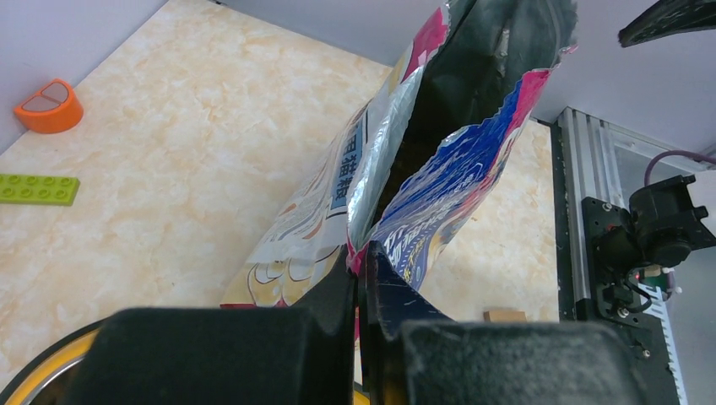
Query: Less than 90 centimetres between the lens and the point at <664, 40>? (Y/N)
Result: Y
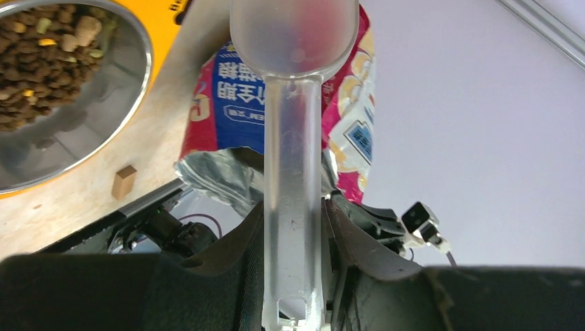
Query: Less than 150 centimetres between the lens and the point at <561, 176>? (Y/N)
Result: Y
